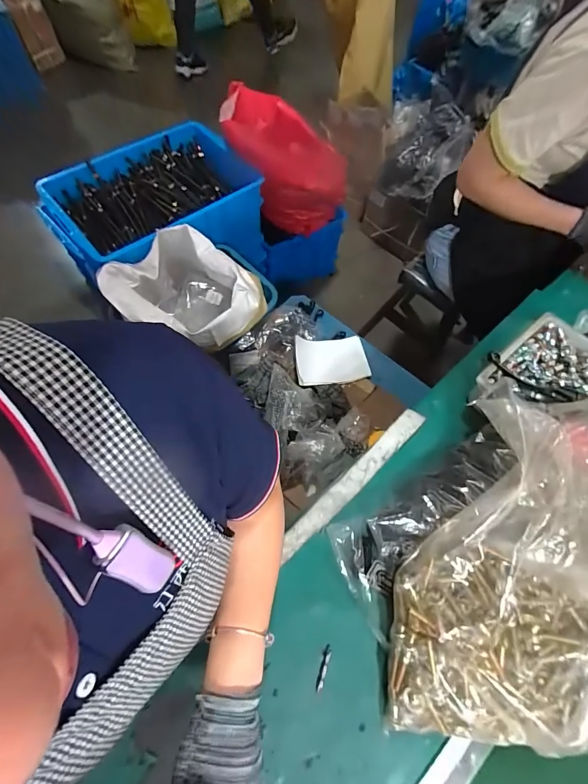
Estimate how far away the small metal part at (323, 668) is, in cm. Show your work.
Opposite edges: (329, 644), (317, 693)
Real size: about 6.0 cm
Size in the image = sqrt((329 - 317)^2 + (693 - 644)^2) = 50 px
Focal length: about 350 px
Distance = focal length * real size / size in the image = 350 * 6.0 / 50 = 42.0 cm
